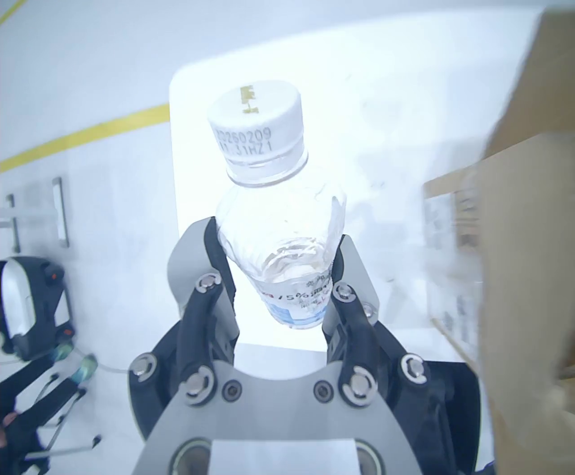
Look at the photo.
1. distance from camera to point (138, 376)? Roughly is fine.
7 centimeters.
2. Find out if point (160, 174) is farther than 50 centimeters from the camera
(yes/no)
Yes.
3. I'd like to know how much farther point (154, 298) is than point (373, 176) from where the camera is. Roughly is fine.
93 centimeters.
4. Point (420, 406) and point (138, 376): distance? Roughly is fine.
9 centimeters.
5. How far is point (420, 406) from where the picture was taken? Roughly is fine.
6 centimeters.
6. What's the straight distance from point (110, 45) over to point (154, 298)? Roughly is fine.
156 centimeters.
